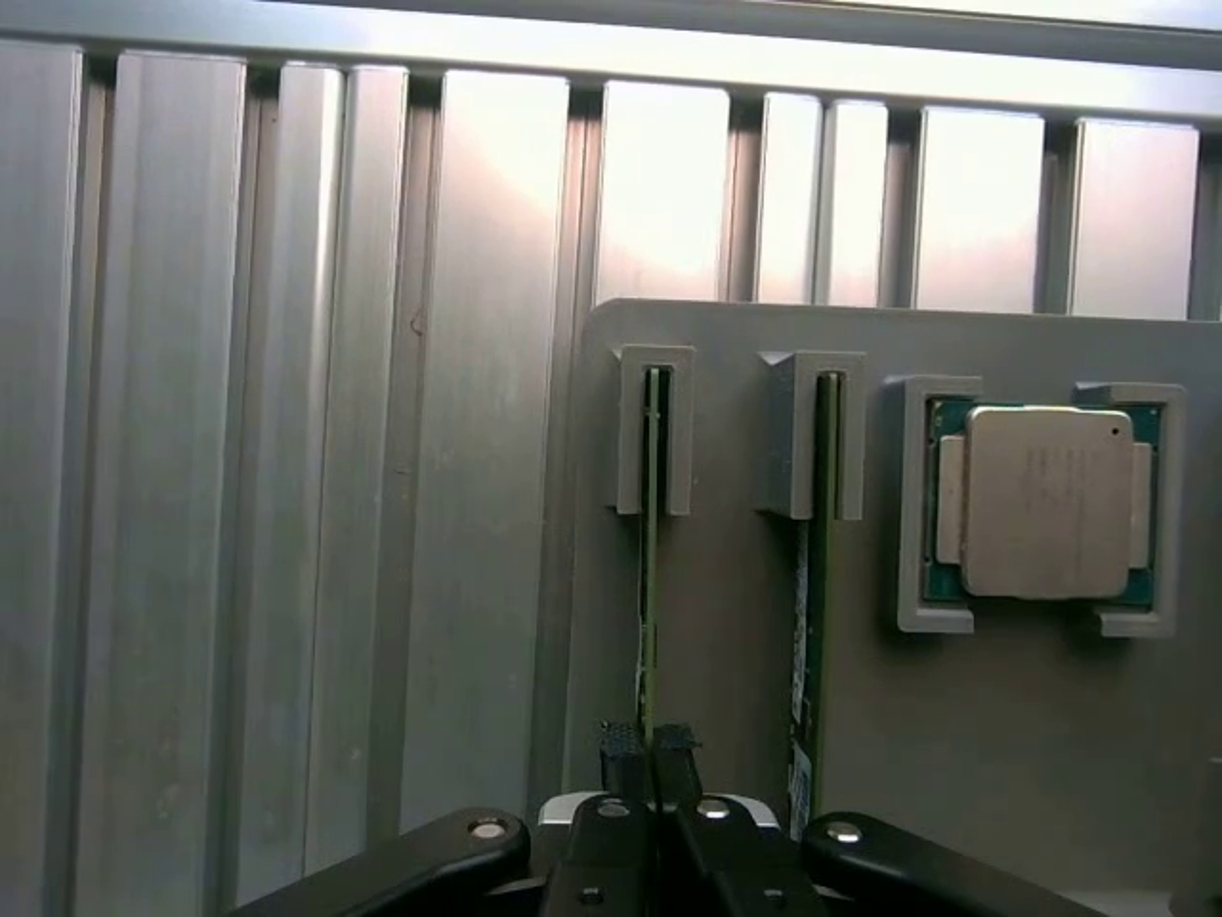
Looking at the square silver processor at (1051, 469), how wide is it, in centimeters? Answer: Roughly 3.8 cm.
